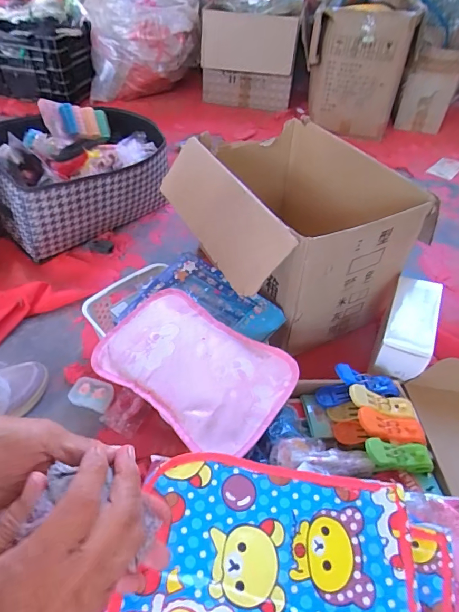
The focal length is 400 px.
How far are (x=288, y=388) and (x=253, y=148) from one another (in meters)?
0.563

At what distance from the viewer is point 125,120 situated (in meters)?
1.088

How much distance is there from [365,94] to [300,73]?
492 mm

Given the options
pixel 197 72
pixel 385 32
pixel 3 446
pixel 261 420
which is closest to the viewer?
pixel 3 446

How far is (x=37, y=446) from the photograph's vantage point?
240 millimetres

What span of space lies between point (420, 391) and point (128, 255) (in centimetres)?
67.3

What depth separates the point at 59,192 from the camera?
0.802 meters

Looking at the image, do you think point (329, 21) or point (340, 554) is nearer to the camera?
point (340, 554)

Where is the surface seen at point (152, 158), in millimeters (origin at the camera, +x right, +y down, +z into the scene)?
(-182, -347, 938)

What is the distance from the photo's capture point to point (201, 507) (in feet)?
1.308

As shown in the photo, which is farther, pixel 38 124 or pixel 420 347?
pixel 38 124

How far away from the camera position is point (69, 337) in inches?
30.01

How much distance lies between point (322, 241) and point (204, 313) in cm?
21.8

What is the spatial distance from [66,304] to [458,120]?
177.9 centimetres

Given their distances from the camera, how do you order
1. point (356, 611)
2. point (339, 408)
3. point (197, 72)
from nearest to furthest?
point (356, 611)
point (339, 408)
point (197, 72)

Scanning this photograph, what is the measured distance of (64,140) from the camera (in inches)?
38.55

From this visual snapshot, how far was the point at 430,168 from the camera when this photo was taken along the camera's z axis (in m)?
1.359

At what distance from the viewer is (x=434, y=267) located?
94.5 centimetres

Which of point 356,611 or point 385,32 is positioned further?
point 385,32

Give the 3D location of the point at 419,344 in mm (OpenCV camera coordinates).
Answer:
(289, 59, 607)

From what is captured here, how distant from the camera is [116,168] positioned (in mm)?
903

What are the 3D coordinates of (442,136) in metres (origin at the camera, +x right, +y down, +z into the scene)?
(0.831, -0.660, 1.554)

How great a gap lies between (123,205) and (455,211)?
3.040 feet
